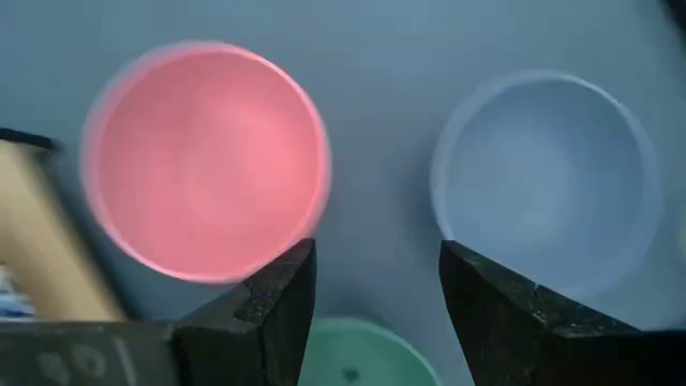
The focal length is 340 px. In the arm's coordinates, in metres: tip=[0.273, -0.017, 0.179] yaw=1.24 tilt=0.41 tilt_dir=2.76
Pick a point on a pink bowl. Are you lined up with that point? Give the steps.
Pink bowl: at (204, 161)
Where the gripper would land: (355, 228)
Error right in the picture ≈ -0.121 m
Error up in the picture ≈ 0.055 m
Picture right, in the arm's axes = (cos(yaw), sin(yaw)) = (cos(1.24), sin(1.24)) = (0.325, 0.946)
Picture up, in the arm's axes = (-sin(yaw), cos(yaw)) = (-0.946, 0.325)
Move = error right * picture right + error up * picture up = -0.121 * (0.325, 0.946) + 0.055 * (-0.946, 0.325) = (-0.091, -0.097) m
New position = tip + move = (0.273, -0.017) + (-0.091, -0.097) = (0.182, -0.114) m
Distance to move = sqrt((-0.091)^2 + (-0.097)^2) = 0.133 m
Lined up (within 0.02 m)? 0.133 >= 0.02, so no
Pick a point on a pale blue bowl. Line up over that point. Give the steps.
Pale blue bowl: at (547, 176)
Where the gripper would land: (355, 228)
Error right in the picture ≈ 0.174 m
Error up in the picture ≈ 0.046 m
Picture right, in the arm's axes = (cos(yaw), sin(yaw)) = (cos(1.24), sin(1.24)) = (0.325, 0.946)
Picture up, in the arm's axes = (-sin(yaw), cos(yaw)) = (-0.946, 0.325)
Move = error right * picture right + error up * picture up = 0.174 * (0.325, 0.946) + 0.046 * (-0.946, 0.325) = (0.013, 0.180) m
New position = tip + move = (0.273, -0.017) + (0.013, 0.180) = (0.286, 0.163) m
Distance to move = sqrt(0.013^2 + 0.180^2) = 0.180 m
Lined up already (within 0.02 m)? 0.180 >= 0.02, so no
